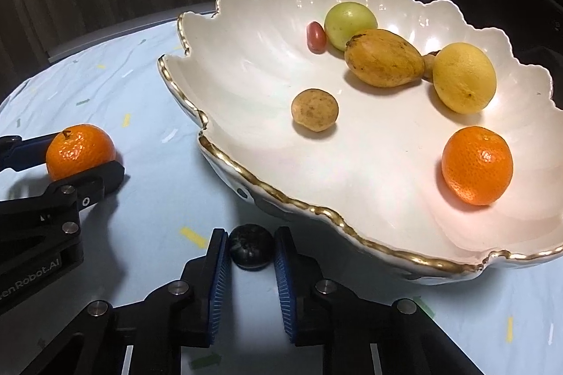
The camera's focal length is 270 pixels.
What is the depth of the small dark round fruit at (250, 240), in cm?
12.3
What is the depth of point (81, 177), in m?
0.12
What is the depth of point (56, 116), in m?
0.21
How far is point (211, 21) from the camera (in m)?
0.17
